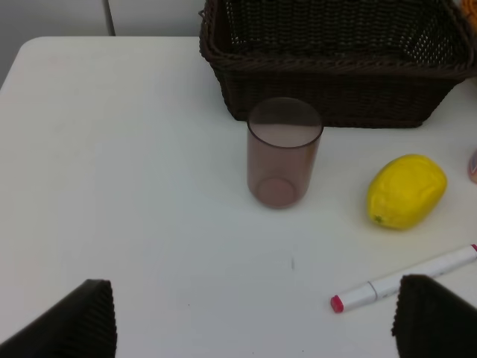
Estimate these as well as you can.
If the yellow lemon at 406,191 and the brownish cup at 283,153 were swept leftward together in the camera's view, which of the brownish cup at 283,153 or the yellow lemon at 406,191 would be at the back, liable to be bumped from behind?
the yellow lemon
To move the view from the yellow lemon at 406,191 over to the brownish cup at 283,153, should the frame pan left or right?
left
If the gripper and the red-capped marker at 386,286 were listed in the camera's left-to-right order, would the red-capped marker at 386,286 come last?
yes
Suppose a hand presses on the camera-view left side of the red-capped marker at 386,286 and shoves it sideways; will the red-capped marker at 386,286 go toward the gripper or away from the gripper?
away from the gripper
